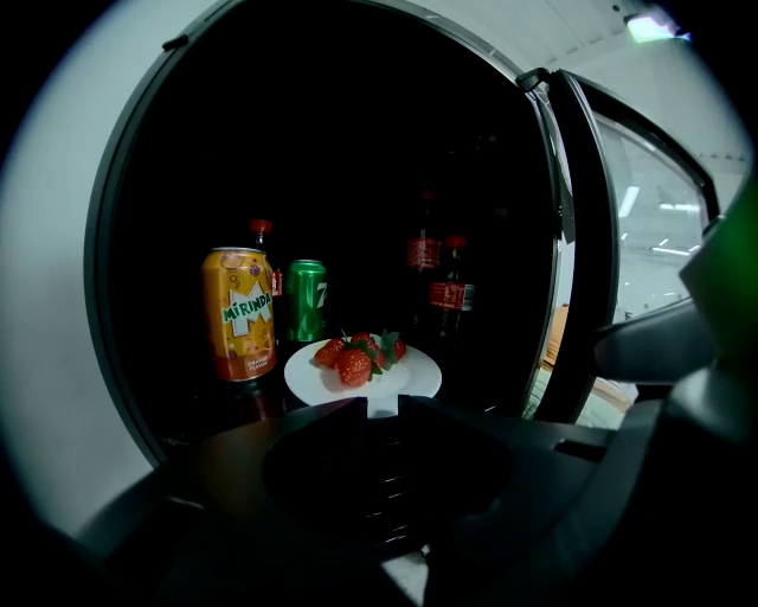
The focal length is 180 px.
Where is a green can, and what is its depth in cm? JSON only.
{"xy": [307, 301], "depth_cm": 22.8}
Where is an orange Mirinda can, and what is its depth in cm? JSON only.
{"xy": [238, 313], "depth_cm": 11.7}
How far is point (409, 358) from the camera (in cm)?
19.3
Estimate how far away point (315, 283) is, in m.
0.23
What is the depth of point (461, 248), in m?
0.21
